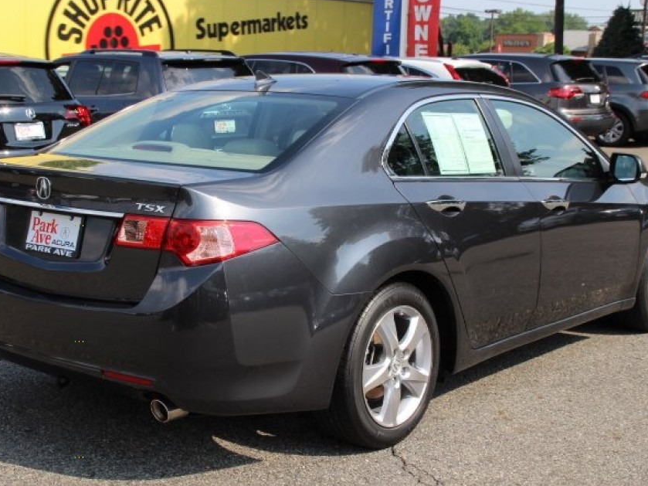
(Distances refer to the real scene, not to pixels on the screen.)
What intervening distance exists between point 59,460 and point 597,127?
15.2 meters

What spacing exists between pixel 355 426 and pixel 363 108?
4.58 feet

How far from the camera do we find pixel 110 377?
375cm

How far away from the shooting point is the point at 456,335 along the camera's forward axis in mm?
4592

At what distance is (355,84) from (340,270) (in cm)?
119

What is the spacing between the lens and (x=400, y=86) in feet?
15.5

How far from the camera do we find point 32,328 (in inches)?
154

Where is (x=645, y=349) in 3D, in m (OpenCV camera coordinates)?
(1.92, 0.64, 5.96)

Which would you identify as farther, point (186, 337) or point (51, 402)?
point (51, 402)

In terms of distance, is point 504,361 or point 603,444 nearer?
point 603,444

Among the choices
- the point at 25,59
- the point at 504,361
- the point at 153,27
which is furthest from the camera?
the point at 153,27

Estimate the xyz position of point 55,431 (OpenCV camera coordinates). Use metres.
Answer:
(-1.17, 0.82, 4.30)

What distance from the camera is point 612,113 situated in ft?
59.8

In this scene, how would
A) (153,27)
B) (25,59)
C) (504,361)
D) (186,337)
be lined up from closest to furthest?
(186,337), (504,361), (25,59), (153,27)

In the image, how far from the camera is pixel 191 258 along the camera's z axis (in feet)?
11.8

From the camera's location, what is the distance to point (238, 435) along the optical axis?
4354 mm

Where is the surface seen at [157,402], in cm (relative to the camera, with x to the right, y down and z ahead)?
(-63, 60, 373)

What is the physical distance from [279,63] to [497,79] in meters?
3.45

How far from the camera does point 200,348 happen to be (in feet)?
11.8

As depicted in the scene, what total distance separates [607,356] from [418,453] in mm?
2001

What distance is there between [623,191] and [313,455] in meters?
2.74

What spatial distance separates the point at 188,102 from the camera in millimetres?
4895

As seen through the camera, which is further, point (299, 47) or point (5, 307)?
point (299, 47)
